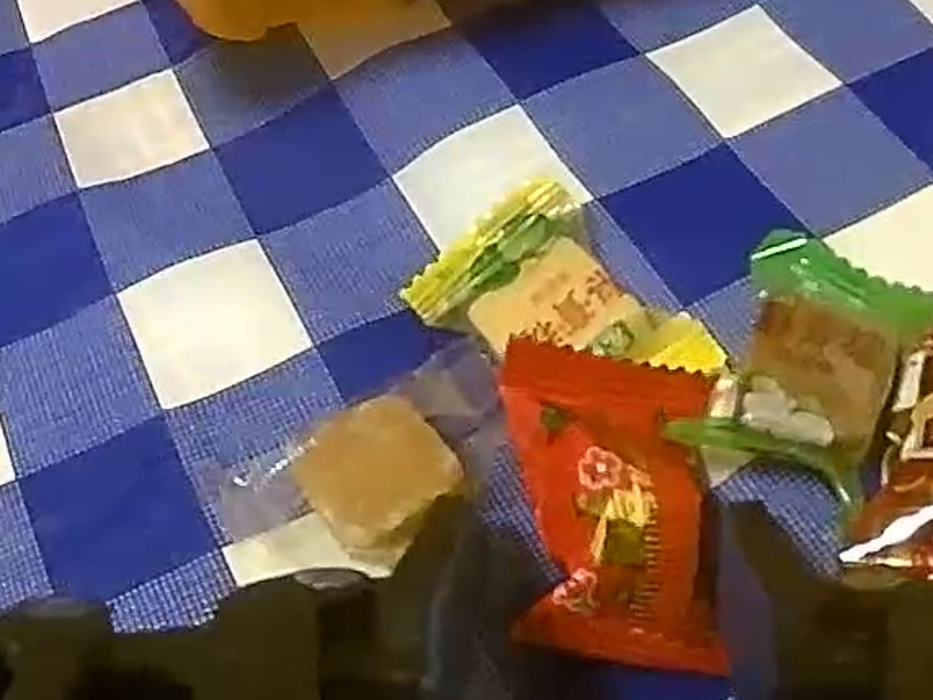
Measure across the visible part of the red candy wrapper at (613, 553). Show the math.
True size ≈ 4.2 cm
Opposite edges: (605, 358), (619, 663)
Apparent size = √((619 - 605)² + (663 - 358)²) = 305 px
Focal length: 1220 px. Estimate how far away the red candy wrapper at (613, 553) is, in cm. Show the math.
Depth = focal length · true size / apparent size = 1220 · 4.2 / 305 = 16.8 cm
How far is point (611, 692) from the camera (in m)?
0.156
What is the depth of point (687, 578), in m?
0.154
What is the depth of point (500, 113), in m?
0.226
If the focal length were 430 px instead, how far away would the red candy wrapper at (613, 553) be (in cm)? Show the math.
Depth = focal length · true size / apparent size = 430 · 4.2 / 305 = 5.9 cm
